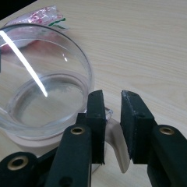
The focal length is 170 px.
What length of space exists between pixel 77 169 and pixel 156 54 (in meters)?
0.30

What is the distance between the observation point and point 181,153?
54mm

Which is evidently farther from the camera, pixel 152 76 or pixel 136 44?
pixel 136 44

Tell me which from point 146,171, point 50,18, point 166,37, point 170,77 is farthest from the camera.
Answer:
point 50,18

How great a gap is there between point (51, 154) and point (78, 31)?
38.9cm

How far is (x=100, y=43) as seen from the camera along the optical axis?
1.181 ft

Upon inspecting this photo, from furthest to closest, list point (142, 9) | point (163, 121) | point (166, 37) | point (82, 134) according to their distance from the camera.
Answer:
1. point (142, 9)
2. point (166, 37)
3. point (163, 121)
4. point (82, 134)

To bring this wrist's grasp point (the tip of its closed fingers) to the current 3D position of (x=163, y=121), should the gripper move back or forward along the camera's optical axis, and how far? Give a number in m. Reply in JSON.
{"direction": "forward", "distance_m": 0.103}

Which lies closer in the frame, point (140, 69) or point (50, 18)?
point (140, 69)

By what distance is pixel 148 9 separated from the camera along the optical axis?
16.90 inches

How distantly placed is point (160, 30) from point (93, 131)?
0.35 metres

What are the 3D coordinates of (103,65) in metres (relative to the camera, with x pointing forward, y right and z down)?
(0.309, 0.018, -0.050)

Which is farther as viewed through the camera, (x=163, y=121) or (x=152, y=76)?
(x=152, y=76)

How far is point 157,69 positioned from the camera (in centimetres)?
27.9

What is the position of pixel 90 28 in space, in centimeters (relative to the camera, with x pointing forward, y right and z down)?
(41.0, -0.6, -15.8)

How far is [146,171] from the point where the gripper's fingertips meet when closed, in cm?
11.2

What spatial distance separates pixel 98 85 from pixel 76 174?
234 millimetres

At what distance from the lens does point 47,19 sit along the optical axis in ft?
1.21

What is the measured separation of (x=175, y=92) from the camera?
0.24 meters

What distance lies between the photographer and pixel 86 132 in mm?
66

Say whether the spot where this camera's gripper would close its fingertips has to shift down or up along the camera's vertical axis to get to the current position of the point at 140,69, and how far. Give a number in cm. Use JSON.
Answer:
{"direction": "up", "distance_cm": 4.8}

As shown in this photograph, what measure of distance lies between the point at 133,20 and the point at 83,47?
0.15m

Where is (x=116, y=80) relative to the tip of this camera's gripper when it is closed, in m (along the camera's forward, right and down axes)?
(0.166, 0.027, -0.028)

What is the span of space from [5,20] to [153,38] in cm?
46.2

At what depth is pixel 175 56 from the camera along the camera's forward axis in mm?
294

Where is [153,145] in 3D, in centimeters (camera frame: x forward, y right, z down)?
(6.7, 2.4, 2.1)

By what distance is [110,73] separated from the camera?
0.958 ft
